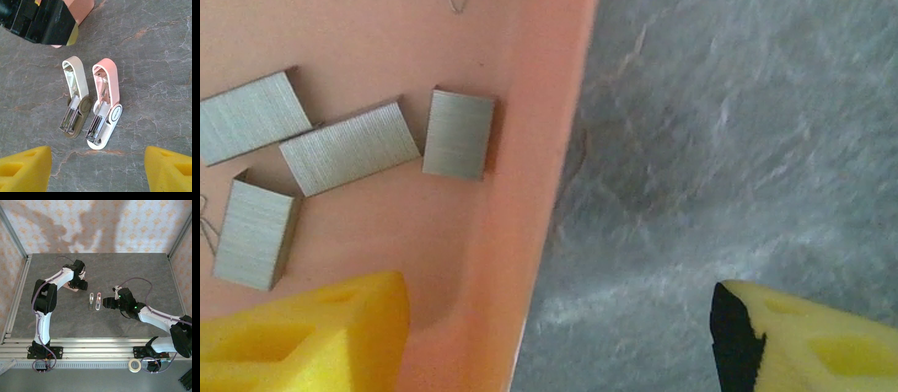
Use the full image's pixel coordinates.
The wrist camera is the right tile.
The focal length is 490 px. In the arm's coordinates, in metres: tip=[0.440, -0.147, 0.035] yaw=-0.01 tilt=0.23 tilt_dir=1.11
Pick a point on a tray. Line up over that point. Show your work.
Tray: at (534, 16)
Spot straight below the gripper: (551, 256)
Offset right in the image: about -0.003 m
Offset up in the image: about 0.055 m
Image right, in the arm's axes = (cos(yaw), sin(yaw)) = (cos(-0.01), sin(-0.01)) = (1.000, -0.010)
Image up, in the arm's axes = (-sin(yaw), cos(yaw)) = (0.010, 1.000)
Move = offset right * image right + offset up * image up = -0.003 * (1.000, -0.010) + 0.055 * (0.010, 1.000) = (-0.002, 0.055) m
Goal = tip + move = (0.440, -0.147) + (-0.002, 0.055) = (0.438, -0.092) m
Length of the move = sqrt((-0.002)^2 + 0.055^2) = 0.055 m
Lined up to begin with (within 0.02 m)? 0.055 >= 0.02, so no
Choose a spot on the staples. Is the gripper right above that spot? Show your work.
Staples: at (350, 145)
Spot straight below the gripper: (551, 256)
Offset right in the image: about -0.041 m
Offset up in the image: about 0.030 m
Image right, in the arm's axes = (cos(yaw), sin(yaw)) = (cos(-0.01), sin(-0.01)) = (1.000, -0.010)
Image up, in the arm's axes = (-sin(yaw), cos(yaw)) = (0.010, 1.000)
Move = offset right * image right + offset up * image up = -0.041 * (1.000, -0.010) + 0.030 * (0.010, 1.000) = (-0.041, 0.030) m
Goal = tip + move = (0.440, -0.147) + (-0.041, 0.030) = (0.399, -0.117) m
Length of the move = sqrt((-0.041)^2 + 0.030^2) = 0.051 m
Lined up (within 0.02 m)? 0.051 >= 0.02, so no
